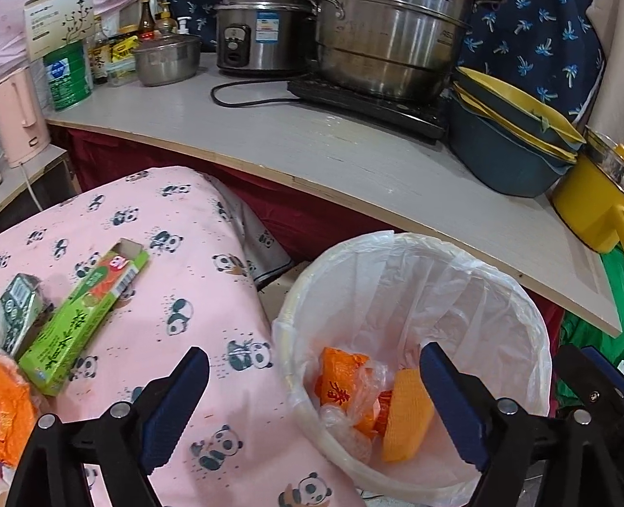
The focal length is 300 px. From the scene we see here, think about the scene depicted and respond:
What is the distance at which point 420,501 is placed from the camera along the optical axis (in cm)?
13.1

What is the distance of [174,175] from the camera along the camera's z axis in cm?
35.6

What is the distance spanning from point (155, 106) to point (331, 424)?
0.613 m

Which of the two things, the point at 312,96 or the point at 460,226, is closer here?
the point at 460,226

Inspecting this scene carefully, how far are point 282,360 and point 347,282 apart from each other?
0.419ft

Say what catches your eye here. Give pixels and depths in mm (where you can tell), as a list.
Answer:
- pink panda-print cloth [196,299]: 234 mm
- orange foam net sleeve [405,417]
- crumpled orange wrapper [338,381]: 346 mm
- thin plastic bag [494,289]: 265 mm
- long green carton [80,323]: 183 mm

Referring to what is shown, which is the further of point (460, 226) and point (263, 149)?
point (263, 149)

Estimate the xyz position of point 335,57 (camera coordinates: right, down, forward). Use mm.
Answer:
(39, -332, 422)

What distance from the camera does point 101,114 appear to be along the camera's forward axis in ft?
1.517

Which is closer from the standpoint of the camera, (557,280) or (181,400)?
(181,400)

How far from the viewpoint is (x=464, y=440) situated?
0.215 feet

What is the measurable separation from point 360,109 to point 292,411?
0.440m

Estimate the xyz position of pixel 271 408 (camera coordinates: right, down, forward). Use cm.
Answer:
(-2.8, 10.5, 18.1)

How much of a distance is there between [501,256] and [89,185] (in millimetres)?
950

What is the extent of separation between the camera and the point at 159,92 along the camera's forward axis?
0.536m

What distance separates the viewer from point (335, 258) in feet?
0.872

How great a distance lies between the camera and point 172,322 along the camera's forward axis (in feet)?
0.720

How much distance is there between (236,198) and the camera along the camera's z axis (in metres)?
0.449
